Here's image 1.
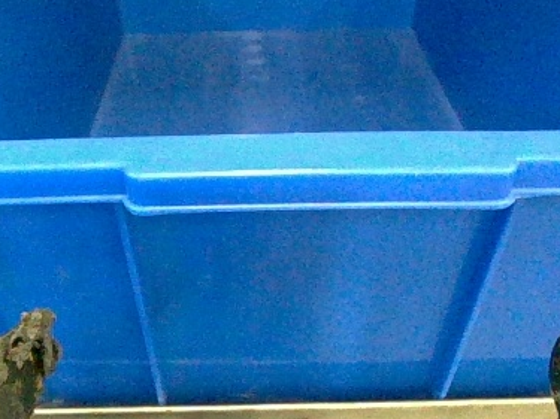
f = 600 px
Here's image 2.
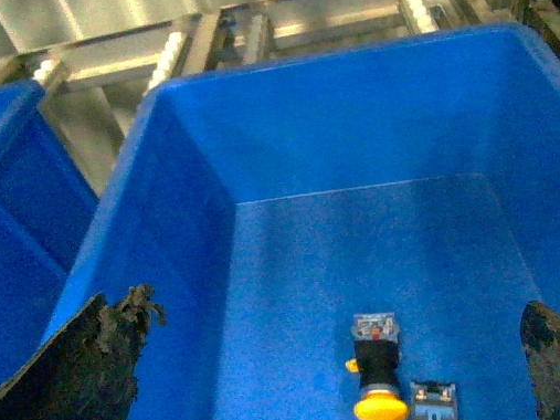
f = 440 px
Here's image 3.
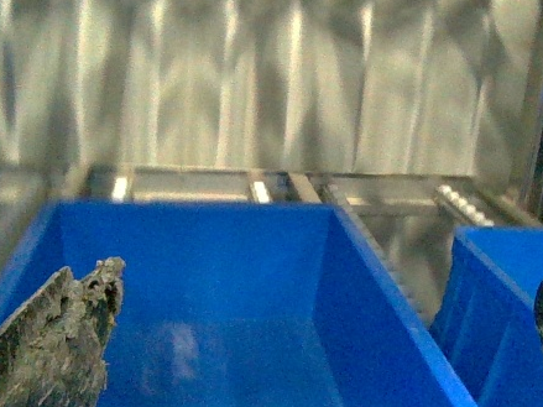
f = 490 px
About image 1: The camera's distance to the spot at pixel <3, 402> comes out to 3.3 inches.
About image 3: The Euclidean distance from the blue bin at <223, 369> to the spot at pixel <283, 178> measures 19.0 inches.
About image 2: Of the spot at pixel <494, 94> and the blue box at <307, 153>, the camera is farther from the blue box at <307, 153>.
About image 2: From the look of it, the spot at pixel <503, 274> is 15.5 inches from the camera.
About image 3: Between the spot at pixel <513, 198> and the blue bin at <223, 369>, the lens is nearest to the blue bin at <223, 369>.
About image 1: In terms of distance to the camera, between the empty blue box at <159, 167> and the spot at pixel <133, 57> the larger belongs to the spot at pixel <133, 57>.
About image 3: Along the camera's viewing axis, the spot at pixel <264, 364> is 25.1 inches out.
